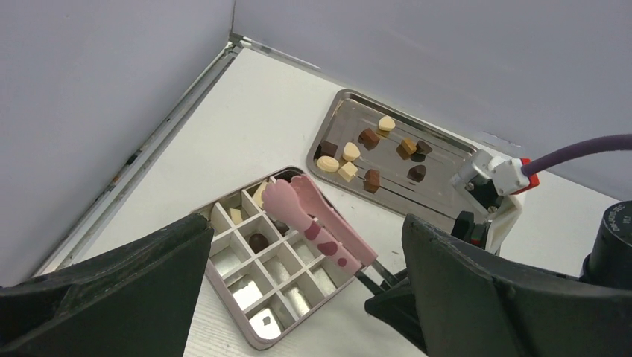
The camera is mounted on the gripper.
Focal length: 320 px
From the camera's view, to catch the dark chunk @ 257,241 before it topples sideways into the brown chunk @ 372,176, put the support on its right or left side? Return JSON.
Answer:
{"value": "right"}
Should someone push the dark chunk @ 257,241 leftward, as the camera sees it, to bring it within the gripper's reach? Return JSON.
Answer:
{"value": "no"}
